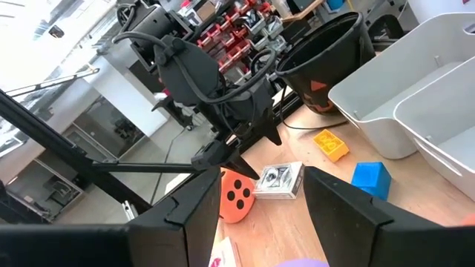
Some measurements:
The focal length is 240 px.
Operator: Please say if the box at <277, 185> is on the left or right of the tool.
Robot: Right
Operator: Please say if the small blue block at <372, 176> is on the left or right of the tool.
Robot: Right
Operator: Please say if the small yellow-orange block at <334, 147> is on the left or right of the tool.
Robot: Right
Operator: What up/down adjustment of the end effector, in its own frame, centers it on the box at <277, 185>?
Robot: Down: 17.2 cm
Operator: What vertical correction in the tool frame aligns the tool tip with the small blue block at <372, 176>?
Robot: Down: 9.1 cm
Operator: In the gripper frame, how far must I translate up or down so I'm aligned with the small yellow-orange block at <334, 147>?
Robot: Down: 9.8 cm
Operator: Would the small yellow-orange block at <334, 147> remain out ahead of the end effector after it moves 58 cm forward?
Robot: No
